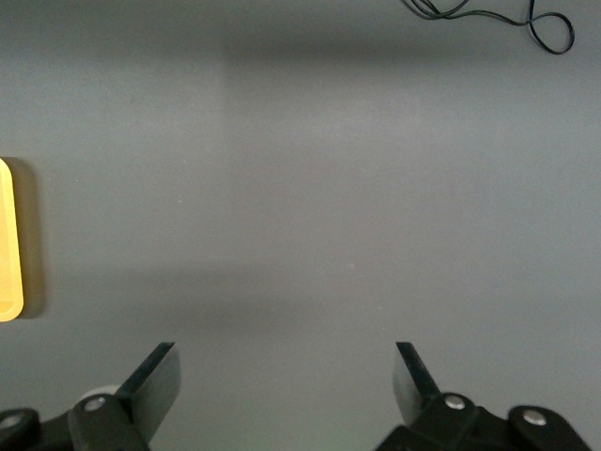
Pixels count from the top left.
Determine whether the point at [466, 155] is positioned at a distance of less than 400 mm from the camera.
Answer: no
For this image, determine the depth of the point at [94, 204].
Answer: Estimated at 57 cm.
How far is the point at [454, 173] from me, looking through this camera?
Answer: Approximately 56 cm.
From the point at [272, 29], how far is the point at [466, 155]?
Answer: It's about 35 cm.
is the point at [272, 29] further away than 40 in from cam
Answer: no
